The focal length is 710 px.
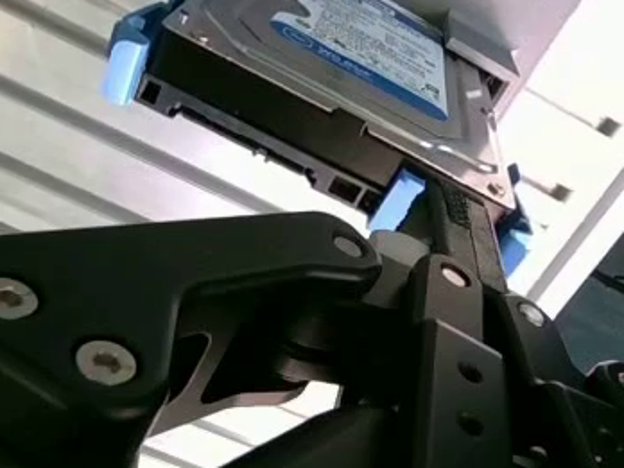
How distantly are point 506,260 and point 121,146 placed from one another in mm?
238

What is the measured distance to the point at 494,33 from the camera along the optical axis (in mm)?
307

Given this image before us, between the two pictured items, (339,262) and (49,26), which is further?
(49,26)

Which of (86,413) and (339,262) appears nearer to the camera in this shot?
(86,413)

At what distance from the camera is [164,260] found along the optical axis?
94 mm

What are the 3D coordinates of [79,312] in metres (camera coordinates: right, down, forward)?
(-0.025, 0.009, 0.081)

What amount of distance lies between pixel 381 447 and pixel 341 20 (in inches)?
7.29

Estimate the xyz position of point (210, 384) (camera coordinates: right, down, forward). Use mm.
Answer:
(-15, 23, 108)

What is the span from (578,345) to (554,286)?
1.10 meters

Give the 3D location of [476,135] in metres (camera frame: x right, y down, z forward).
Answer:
(0.050, -0.030, 0.214)

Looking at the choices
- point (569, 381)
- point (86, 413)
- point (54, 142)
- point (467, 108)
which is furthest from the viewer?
point (54, 142)

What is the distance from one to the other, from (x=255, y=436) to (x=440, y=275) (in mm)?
355

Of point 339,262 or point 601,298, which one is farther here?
point 601,298

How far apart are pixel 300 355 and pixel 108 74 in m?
0.09

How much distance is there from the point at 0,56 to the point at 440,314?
308mm

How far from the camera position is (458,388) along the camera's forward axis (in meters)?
0.09

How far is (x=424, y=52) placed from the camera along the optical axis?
0.855ft

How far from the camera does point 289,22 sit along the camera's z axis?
0.705 ft

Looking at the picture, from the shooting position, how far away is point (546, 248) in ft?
1.19

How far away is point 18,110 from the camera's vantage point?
1.190 ft

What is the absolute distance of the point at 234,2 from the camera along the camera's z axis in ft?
0.67

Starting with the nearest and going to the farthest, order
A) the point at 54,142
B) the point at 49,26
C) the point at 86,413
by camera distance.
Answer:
the point at 86,413 < the point at 49,26 < the point at 54,142

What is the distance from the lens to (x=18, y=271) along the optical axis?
0.272 ft
